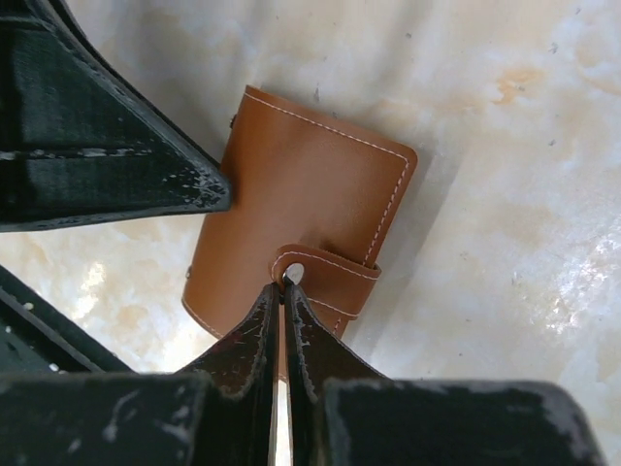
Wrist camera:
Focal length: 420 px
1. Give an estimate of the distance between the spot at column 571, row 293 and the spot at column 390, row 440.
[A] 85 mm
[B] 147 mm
B
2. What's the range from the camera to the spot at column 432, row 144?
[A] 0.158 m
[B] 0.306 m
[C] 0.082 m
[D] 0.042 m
A
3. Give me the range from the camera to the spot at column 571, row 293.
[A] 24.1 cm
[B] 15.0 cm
B
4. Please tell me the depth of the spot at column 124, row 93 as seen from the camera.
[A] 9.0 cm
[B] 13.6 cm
B
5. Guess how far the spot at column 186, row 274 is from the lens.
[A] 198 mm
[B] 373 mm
A
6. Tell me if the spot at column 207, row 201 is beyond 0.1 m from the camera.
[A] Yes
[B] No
A
